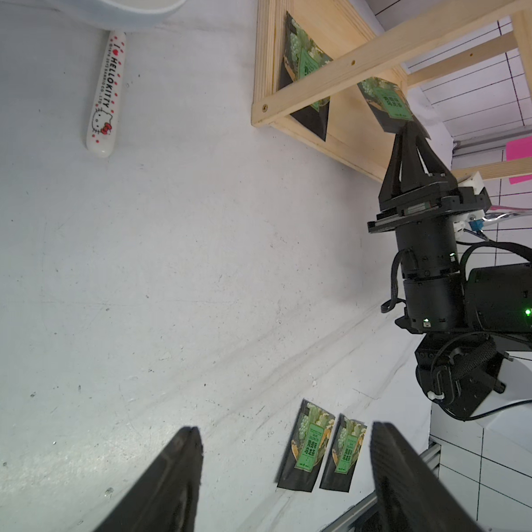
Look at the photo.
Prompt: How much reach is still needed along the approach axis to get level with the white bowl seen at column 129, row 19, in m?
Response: 0.142m

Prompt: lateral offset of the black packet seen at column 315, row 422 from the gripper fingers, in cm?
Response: right: 4.7cm

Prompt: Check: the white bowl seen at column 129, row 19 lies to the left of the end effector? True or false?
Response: true

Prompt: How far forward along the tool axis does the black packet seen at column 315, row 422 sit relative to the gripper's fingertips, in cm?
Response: 19.4cm

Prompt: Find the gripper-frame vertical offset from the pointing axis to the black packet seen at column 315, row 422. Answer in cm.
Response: down: 24.7cm

